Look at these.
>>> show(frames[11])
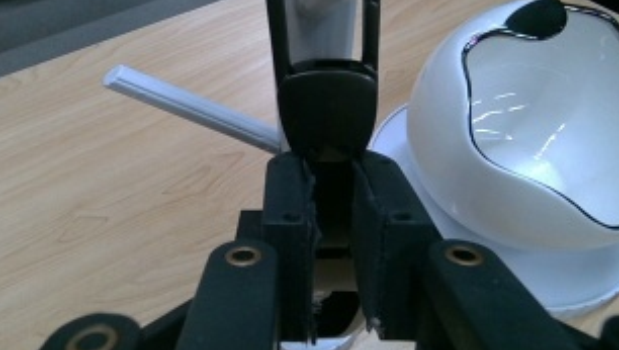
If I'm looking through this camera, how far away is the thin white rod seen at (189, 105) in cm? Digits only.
11.4
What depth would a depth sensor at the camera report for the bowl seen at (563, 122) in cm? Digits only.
27.7
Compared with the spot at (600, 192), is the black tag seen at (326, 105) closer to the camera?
Yes
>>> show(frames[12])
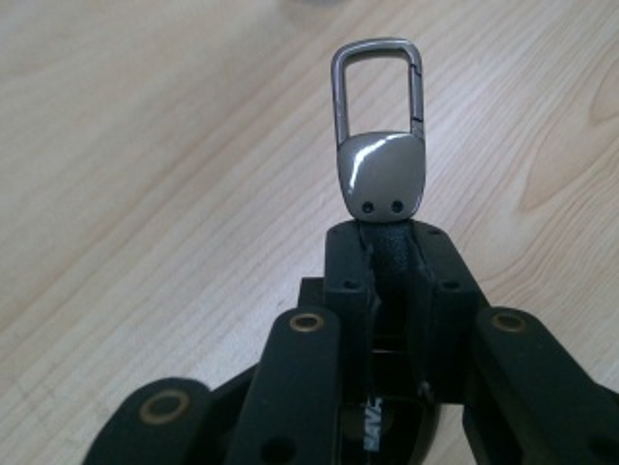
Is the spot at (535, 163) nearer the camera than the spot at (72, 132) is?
Yes
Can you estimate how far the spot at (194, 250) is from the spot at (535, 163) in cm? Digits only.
15.8
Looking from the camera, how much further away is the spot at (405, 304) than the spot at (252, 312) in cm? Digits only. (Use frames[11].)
2.3
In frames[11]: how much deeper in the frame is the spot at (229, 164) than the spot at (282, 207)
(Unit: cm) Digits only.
21.3
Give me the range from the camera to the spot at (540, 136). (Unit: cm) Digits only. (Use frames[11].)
28.2
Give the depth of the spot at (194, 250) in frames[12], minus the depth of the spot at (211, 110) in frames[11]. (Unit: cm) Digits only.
7.4
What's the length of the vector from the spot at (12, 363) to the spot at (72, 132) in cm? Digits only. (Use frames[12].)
10.9
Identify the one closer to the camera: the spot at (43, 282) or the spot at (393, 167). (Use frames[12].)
spot at (393, 167)
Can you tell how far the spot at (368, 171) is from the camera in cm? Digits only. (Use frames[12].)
11.4
